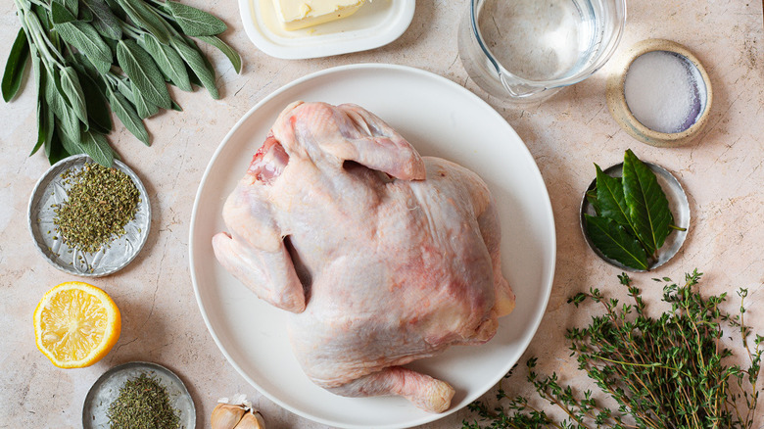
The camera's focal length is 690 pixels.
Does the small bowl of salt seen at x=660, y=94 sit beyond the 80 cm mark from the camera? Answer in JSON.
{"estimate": false}
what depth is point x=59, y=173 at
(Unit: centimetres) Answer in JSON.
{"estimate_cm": 53.1}
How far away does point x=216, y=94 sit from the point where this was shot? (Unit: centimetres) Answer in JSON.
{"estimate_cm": 52.2}
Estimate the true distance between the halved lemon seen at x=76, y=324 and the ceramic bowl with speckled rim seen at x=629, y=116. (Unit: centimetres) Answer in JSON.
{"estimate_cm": 43.7}
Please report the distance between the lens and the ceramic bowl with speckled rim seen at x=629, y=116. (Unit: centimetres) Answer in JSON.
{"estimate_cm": 50.9}
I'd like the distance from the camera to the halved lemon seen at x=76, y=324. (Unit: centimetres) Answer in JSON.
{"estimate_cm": 50.6}
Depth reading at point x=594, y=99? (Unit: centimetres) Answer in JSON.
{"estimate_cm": 52.9}
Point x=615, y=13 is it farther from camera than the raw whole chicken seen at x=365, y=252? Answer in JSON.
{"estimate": true}
